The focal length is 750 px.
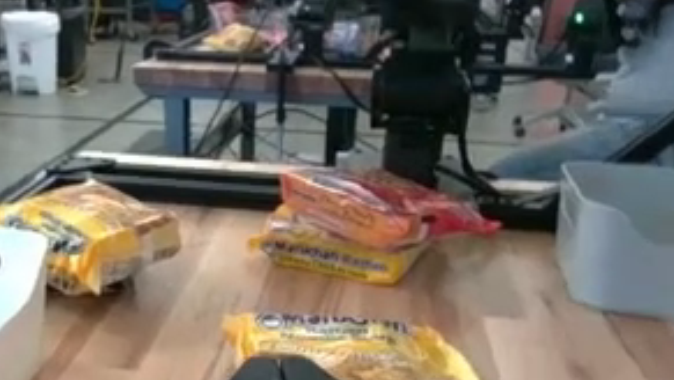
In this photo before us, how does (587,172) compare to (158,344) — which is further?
(587,172)

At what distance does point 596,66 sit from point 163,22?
14.185 ft

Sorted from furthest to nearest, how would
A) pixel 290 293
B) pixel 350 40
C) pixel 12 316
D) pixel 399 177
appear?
pixel 350 40
pixel 399 177
pixel 290 293
pixel 12 316

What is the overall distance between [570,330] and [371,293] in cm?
14.5

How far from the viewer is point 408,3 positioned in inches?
23.47

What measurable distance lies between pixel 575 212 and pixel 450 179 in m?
0.199

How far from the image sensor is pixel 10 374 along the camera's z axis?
1.264 ft

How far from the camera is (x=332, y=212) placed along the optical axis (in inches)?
23.92

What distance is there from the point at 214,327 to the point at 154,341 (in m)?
0.046

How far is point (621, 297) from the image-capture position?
588 mm

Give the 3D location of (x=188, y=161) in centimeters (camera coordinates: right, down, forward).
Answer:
(-17.5, -3.4, 87.4)

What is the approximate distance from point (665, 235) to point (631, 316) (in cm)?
13.3

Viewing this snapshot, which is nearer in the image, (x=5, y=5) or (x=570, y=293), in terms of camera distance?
(x=570, y=293)

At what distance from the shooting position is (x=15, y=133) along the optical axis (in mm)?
4522

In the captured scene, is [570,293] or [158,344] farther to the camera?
[570,293]

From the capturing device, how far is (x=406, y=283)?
2.027ft

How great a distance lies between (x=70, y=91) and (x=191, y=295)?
5522 millimetres

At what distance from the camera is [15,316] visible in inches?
15.11

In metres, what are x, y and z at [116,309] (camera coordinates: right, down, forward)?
(-0.161, 0.087, 0.529)

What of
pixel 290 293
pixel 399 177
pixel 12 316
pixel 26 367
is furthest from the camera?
pixel 399 177

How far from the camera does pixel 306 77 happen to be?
1.853 metres

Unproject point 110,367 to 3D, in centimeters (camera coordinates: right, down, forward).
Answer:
(-14.2, 11.1, 44.8)

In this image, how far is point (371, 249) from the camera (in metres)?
0.607
